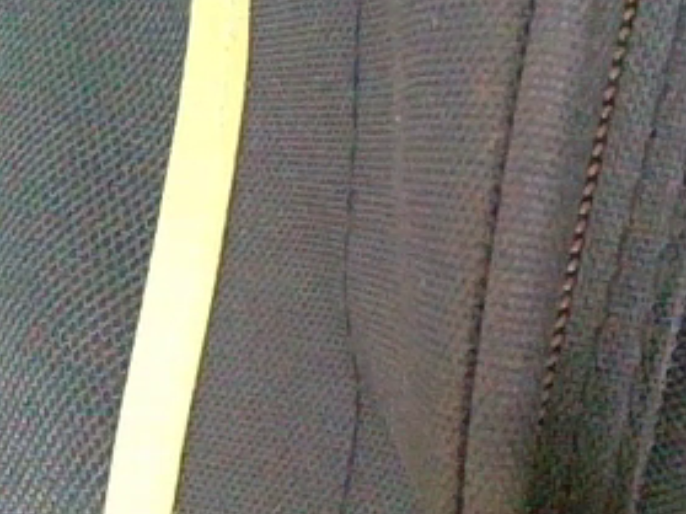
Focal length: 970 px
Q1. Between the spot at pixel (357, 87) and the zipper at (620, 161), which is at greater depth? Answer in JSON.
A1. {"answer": "spot at pixel (357, 87)"}

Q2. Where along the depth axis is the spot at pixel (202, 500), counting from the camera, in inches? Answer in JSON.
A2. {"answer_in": 4.7}

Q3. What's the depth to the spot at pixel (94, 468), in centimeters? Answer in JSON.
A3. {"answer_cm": 12.8}

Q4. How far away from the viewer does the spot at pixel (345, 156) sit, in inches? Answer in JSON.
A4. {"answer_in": 4.5}

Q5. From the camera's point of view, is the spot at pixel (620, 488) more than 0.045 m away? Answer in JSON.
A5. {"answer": true}

